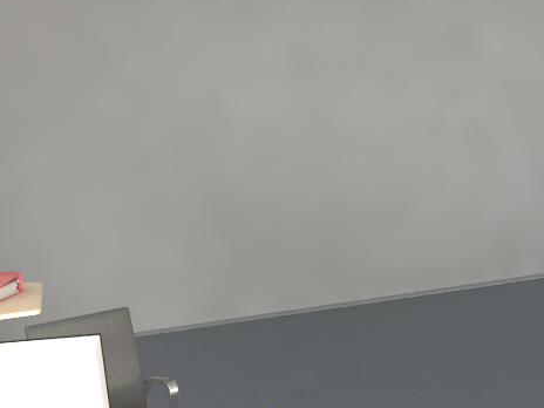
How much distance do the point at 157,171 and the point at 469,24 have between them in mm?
2763

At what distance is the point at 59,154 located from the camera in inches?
313

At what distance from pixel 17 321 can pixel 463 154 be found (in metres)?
3.78

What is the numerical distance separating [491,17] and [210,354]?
11.6ft

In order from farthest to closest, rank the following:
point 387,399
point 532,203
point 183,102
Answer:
point 532,203, point 183,102, point 387,399

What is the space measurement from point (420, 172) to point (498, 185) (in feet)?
2.35

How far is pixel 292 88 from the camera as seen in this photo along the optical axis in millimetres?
8207

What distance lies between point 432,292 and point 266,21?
2606 mm

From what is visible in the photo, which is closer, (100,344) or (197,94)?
(100,344)

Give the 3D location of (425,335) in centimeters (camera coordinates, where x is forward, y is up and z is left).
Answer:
(756, -97, -113)

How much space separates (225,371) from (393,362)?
1.17 m

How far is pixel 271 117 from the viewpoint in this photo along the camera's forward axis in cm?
821

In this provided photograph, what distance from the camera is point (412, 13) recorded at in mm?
8298

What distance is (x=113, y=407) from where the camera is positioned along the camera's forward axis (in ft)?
16.4

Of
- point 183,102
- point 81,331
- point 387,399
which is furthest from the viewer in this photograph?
point 183,102

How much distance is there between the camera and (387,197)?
8494mm

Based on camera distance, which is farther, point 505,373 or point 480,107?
point 480,107

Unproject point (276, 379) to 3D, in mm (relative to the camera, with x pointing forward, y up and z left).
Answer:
(6952, -1176, -27)

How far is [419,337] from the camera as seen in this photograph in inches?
297

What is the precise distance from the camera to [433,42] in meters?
8.36

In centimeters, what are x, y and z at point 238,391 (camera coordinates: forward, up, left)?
(680, -122, 22)

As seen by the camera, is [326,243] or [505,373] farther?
[326,243]

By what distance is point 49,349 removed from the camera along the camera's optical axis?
3.72m
